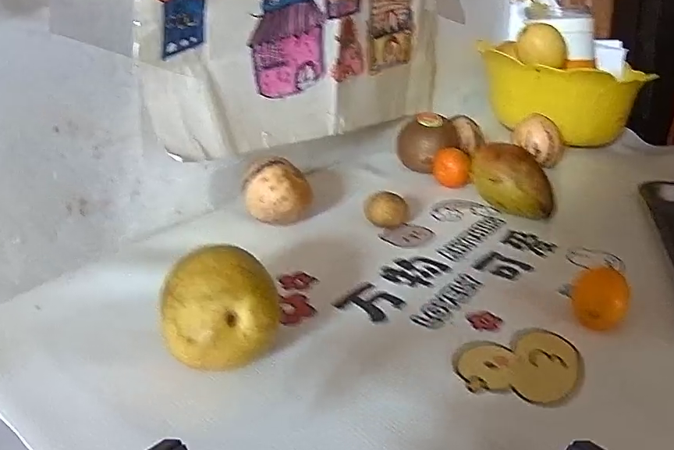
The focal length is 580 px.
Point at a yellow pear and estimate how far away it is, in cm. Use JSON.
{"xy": [219, 307], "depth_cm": 22.4}
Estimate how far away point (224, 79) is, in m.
0.375
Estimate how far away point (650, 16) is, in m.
0.807
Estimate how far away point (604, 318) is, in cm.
29.8
